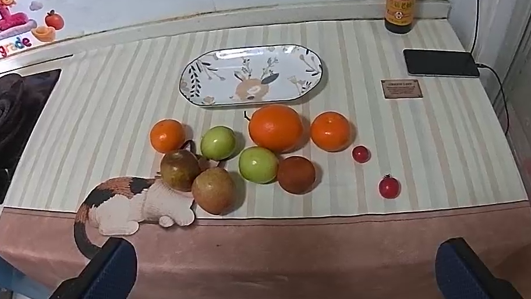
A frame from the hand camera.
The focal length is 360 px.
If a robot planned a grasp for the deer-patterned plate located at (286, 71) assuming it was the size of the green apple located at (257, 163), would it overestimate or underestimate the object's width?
Underestimate.
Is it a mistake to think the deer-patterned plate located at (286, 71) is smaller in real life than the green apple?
Yes.
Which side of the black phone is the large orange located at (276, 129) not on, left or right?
Right.
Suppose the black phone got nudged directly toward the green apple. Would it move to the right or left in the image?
Left.
